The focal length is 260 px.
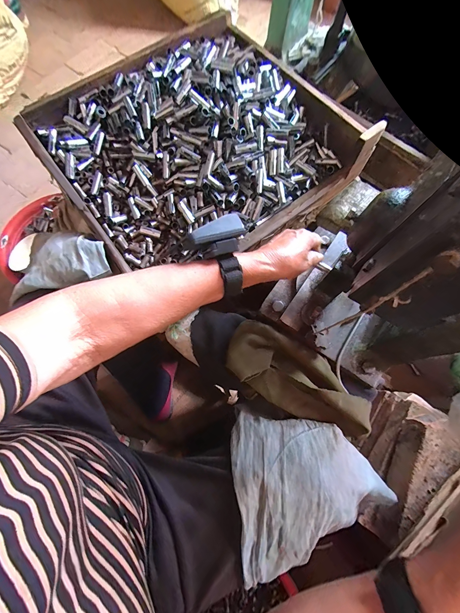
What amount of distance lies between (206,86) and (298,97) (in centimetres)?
16.1

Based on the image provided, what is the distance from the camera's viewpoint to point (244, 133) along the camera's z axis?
43.7 centimetres

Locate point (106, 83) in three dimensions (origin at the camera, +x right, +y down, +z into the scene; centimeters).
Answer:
(-20.9, -37.8, 44.9)

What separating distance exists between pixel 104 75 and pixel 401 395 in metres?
0.83

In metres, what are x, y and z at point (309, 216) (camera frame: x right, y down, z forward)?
(0.142, -0.161, 0.474)

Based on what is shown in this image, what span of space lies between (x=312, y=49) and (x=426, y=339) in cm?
72.8

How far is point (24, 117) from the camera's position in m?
0.42

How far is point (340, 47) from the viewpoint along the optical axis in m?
0.63

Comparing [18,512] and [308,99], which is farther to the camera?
[308,99]

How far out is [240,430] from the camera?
39.8cm

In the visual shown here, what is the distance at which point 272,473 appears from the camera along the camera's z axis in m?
0.35

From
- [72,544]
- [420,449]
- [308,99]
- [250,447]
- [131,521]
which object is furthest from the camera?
[308,99]

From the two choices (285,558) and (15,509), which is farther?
(285,558)

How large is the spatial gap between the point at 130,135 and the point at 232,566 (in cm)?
65.4

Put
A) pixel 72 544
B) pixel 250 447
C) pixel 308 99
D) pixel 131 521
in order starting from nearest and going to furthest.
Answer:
pixel 72 544, pixel 131 521, pixel 250 447, pixel 308 99

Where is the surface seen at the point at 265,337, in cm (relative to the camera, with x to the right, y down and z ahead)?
(5.7, 5.1, 42.2)

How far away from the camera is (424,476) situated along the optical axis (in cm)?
40.2

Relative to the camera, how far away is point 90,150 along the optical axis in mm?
454

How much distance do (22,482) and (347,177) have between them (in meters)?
0.57

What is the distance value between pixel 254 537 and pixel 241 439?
113mm

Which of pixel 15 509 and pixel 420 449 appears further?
pixel 420 449

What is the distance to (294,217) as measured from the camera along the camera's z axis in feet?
1.44

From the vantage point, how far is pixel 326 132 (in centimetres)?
45.7
